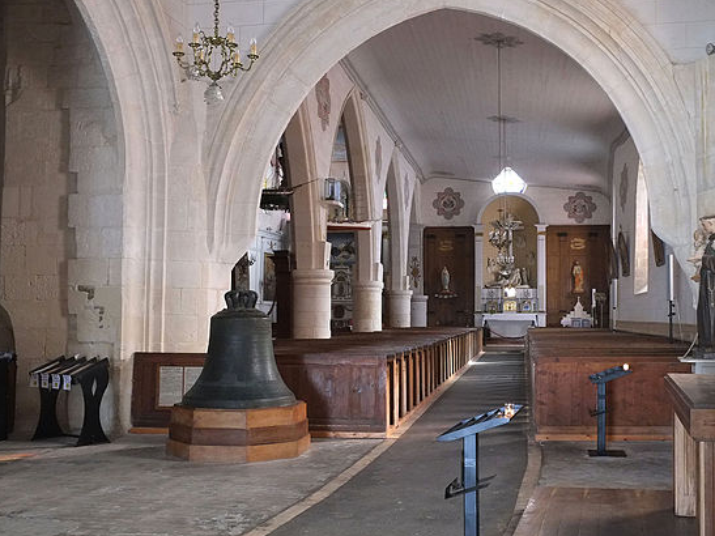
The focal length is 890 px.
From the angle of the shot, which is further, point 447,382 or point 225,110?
point 447,382

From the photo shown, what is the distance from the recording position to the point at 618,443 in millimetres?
6900

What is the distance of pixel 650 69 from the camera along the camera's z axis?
7.81 m

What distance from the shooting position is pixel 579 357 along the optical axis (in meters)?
7.20

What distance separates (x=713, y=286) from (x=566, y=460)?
1.74 metres

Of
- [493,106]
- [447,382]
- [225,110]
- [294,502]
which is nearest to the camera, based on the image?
[294,502]

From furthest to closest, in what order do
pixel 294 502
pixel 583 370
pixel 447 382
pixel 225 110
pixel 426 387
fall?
pixel 447 382 > pixel 426 387 > pixel 225 110 > pixel 583 370 > pixel 294 502

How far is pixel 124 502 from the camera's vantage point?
5311mm

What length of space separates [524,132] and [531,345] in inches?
330

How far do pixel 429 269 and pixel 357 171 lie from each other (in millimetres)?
8542

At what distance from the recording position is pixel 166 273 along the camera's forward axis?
861 centimetres

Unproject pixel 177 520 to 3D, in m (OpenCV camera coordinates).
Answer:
(-0.97, 1.36, 4.85)

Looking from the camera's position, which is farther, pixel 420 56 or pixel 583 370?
pixel 420 56

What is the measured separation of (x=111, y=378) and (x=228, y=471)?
2.44 meters

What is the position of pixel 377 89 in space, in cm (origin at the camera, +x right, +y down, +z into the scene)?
(34, -302, 1499)

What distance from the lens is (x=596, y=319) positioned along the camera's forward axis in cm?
2268

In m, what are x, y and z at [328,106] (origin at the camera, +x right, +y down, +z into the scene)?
(-0.43, -2.42, 13.33)

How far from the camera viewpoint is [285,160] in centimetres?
1369

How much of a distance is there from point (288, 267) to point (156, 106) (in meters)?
9.13

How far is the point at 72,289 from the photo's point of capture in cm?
827

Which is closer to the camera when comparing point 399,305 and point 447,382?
point 447,382

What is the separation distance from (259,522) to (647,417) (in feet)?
11.9

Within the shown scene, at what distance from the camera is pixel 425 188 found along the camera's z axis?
78.4 feet
